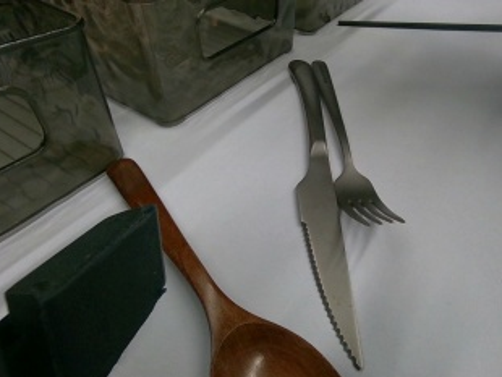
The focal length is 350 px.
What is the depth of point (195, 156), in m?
0.210
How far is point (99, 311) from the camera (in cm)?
6.3
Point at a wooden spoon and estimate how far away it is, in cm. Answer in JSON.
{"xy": [263, 358], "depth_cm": 12.3}
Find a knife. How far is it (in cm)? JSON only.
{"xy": [318, 206], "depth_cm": 18.7}
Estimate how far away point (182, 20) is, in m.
0.193
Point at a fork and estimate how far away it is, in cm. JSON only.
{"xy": [361, 204], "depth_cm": 19.1}
